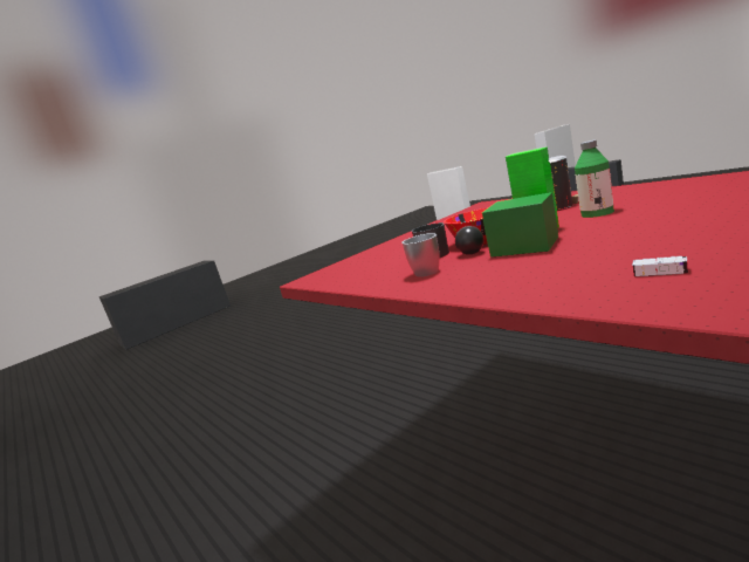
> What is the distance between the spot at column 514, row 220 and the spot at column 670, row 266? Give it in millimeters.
282
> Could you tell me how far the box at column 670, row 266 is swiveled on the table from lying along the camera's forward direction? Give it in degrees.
55
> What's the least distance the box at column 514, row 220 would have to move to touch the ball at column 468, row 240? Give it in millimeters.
21
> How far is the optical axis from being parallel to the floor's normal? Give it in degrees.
75
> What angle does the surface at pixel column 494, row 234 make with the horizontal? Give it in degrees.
90
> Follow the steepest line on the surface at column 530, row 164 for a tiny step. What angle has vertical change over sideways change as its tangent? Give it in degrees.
90
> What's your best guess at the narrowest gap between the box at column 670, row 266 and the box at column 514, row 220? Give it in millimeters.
195
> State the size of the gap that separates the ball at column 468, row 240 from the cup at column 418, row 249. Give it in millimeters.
55
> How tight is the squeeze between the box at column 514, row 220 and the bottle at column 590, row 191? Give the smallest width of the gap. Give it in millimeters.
135
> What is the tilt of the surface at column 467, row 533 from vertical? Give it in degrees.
90
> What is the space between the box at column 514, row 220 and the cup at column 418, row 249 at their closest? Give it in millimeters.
89
